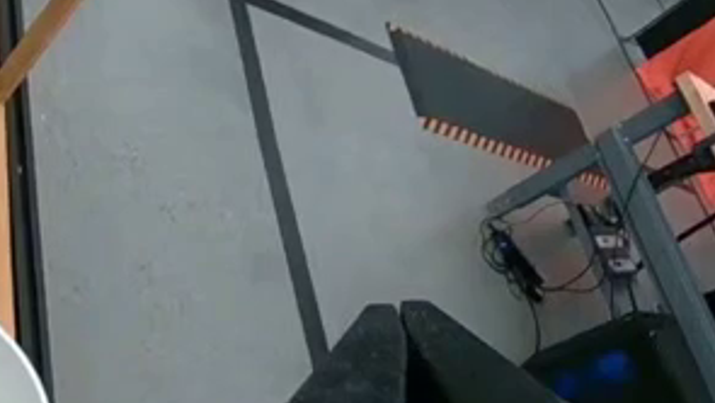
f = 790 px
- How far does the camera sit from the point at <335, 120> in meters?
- 2.44 m
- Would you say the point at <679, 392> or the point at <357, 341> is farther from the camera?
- the point at <679, 392>
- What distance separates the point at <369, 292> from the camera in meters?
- 2.15 m
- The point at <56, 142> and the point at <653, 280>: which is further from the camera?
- the point at <653, 280>
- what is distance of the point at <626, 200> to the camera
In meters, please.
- 2.53 m
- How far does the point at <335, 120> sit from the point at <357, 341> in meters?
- 2.37 m
